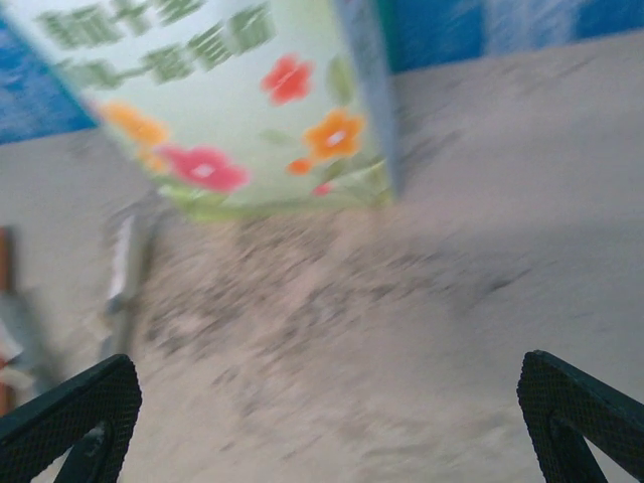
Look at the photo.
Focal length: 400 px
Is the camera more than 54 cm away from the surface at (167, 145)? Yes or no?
No
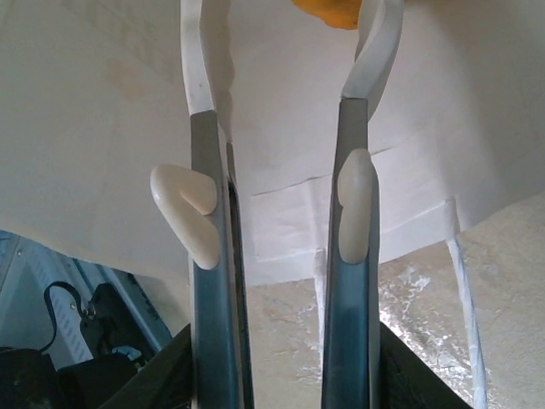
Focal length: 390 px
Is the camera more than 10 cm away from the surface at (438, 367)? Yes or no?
Yes
